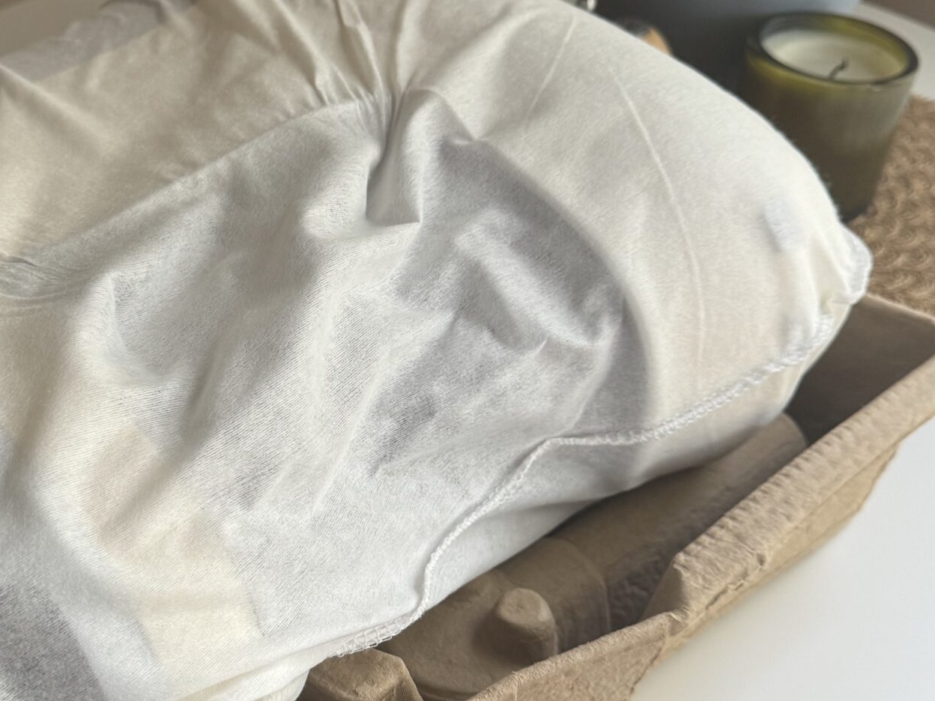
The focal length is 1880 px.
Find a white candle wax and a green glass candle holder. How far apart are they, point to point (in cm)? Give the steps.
White candle wax: pixel (831, 53), depth ~ 94.4 cm
Green glass candle holder: pixel (832, 95), depth ~ 88.2 cm
Gap in the image plane ~ 3.5 cm
Depth gap = 94.4 - 88.2 = 6.2 cm
Straight-line distance = sqrt(gap in the image plane**2 + depth gap**2) = sqrt(3.5**2 + 6.2**2) = 7.1 cm
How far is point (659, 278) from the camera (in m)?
0.688
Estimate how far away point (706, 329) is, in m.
0.693
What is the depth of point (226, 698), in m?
0.607
